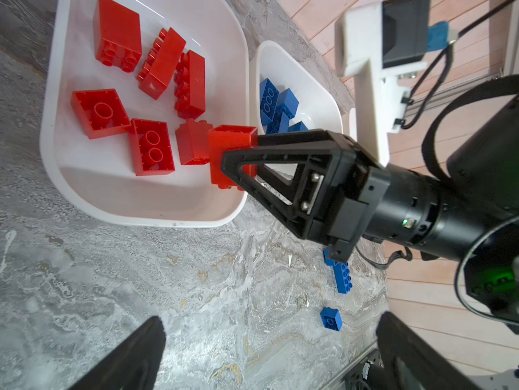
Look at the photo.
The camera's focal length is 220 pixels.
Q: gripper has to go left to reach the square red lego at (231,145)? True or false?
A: true
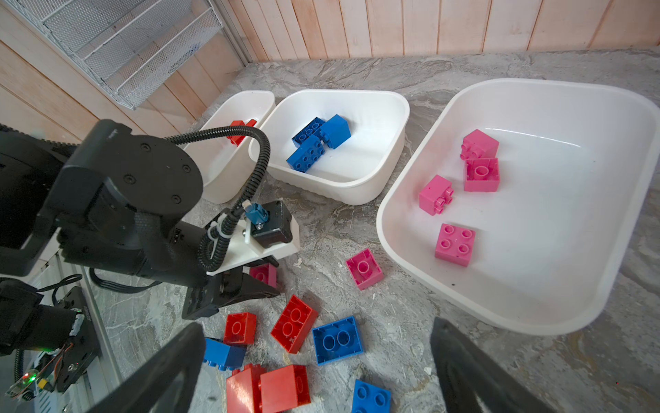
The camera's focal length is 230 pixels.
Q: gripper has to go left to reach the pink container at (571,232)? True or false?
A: false
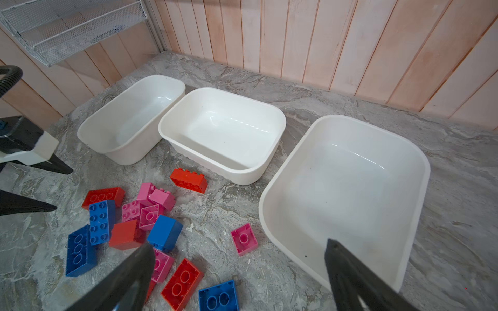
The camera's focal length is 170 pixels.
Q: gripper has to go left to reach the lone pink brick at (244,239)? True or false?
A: false
